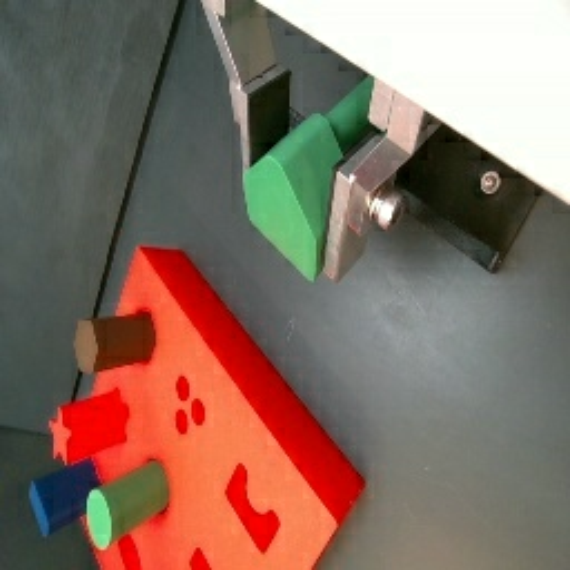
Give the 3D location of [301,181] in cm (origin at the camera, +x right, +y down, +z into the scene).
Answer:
(0.9, -3.1, 13.5)

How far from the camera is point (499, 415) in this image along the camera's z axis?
199 millimetres

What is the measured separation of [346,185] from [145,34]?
31.2 cm

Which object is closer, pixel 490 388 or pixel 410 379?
pixel 490 388

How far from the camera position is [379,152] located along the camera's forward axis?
113 mm

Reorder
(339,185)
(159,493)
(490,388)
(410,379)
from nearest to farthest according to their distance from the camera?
(339,185) → (490,388) → (410,379) → (159,493)

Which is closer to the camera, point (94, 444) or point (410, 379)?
point (410, 379)

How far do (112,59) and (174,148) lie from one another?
0.285 feet

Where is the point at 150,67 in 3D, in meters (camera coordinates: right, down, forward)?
(-0.128, -0.165, 0.347)

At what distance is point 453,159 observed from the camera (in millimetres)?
205

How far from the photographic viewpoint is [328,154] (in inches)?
5.55

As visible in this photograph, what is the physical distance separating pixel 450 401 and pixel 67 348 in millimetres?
431

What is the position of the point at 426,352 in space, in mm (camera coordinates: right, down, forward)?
(94, 31, 221)

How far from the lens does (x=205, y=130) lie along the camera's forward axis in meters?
0.325

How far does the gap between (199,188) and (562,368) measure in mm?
288

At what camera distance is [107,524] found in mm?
244

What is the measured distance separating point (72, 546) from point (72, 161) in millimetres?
327

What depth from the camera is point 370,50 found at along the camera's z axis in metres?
0.075

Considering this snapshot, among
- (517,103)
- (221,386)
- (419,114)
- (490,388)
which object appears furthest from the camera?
(221,386)

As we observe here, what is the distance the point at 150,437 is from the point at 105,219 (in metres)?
0.199

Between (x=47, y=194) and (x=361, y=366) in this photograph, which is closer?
(x=361, y=366)

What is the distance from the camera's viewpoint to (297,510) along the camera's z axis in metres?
0.216

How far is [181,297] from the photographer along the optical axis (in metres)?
0.284
